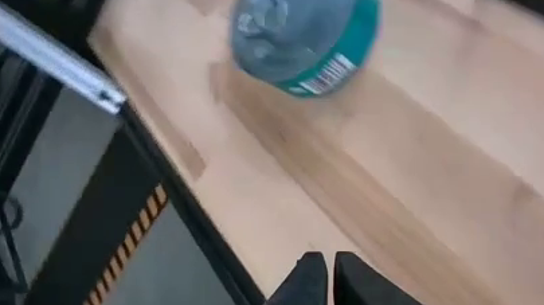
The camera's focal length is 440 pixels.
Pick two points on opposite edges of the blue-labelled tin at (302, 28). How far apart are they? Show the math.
Real span: about 8.2 cm
Edges: (231, 28), (376, 28)
Span in the image = 376 - 231 = 145 px
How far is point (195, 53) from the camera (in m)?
0.333
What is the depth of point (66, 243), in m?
1.871
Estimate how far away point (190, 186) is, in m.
0.316
